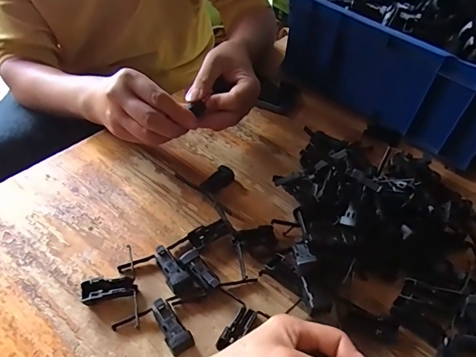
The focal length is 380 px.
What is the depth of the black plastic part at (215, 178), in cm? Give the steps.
Edge pixels: (203, 193), (230, 168)
Physical size ≈ 4.3 cm
Size in pixels = √((230 - 203)² + (193 - 168)²) = 37 px
Depth = focal length · physical size / size in pixels = 380 · 4.3 / 37 = 44.2 cm
